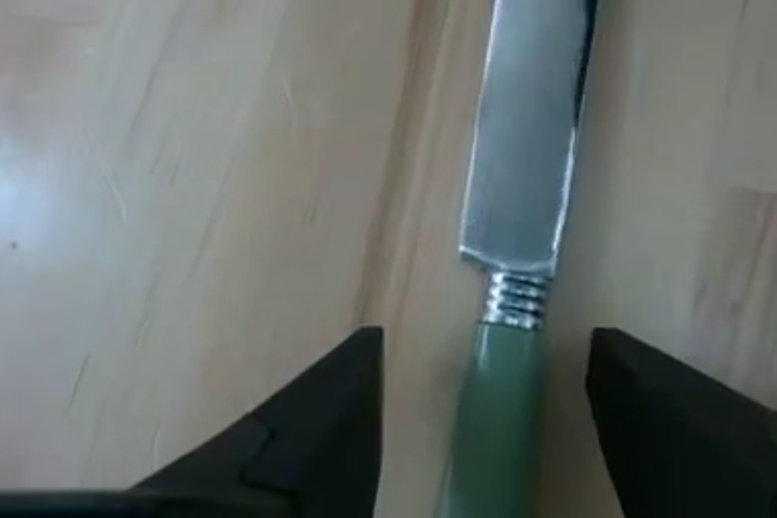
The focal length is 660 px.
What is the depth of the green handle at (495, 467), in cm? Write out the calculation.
True size ≈ 1.3 cm
Edges: (451, 462), (534, 473)
Size in the image = √((534 - 451)² + (473 - 462)²) = 84 px
Distance = focal length · true size / size in the image = 660 · 1.3 / 84 = 10.2 cm
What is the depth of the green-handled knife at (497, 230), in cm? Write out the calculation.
True size ≈ 1.6 cm
Edges: (463, 226), (560, 239)
Size in the image = √((560 - 463)² + (239 - 226)²) = 98 px
Distance = focal length · true size / size in the image = 660 · 1.6 / 98 = 10.8 cm
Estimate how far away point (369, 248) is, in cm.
11.5
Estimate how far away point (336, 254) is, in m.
0.116
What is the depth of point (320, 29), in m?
0.125
